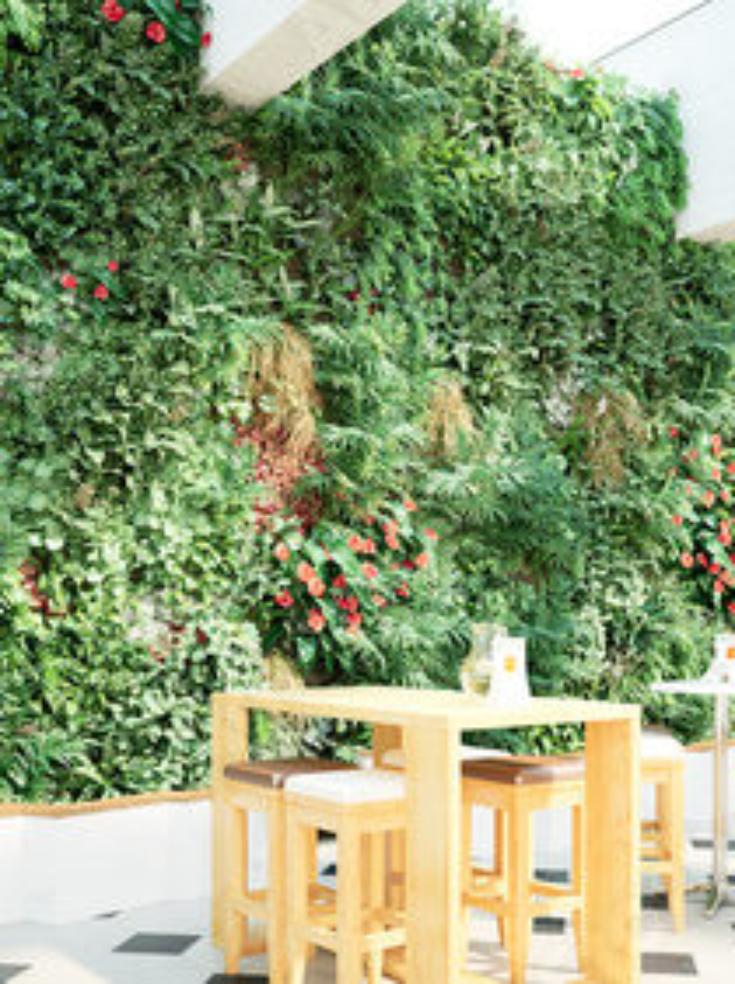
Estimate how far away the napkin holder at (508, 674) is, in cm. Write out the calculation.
Endpoints: (511, 636), (508, 704)
Real span ≈ 17.0 cm
Span in pixels = sqrt((511 - 508)^2 + (704 - 636)^2) = 68 px
Focal length ≈ 1200 px
Distance from the camera = focal length * real span / span in pixels = 1200 * 17.0 / 68 = 300.0 cm
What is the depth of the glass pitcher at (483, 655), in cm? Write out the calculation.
Endpoints: (490, 622), (473, 696)
Real span ≈ 18.9 cm
Span in pixels = sqrt((490 - 473)^2 + (696 - 622)^2) = 76 px
Distance from the camera = focal length * real span / span in pixels = 1200 * 18.9 / 76 = 298.4 cm
